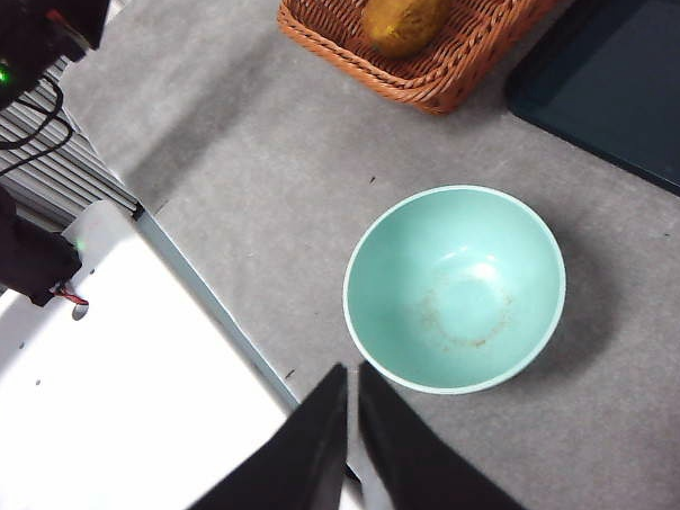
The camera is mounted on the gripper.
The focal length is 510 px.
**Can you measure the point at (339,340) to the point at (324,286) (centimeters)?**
Roughly 4.4 cm.

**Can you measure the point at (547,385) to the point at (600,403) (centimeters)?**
Roughly 2.7 cm.

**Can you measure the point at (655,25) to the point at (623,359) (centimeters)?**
Roughly 23.3 cm.

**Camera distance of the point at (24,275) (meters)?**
Roughly 0.450 m.

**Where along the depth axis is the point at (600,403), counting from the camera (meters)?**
Roughly 0.269 m.

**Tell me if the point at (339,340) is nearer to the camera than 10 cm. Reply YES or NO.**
NO.

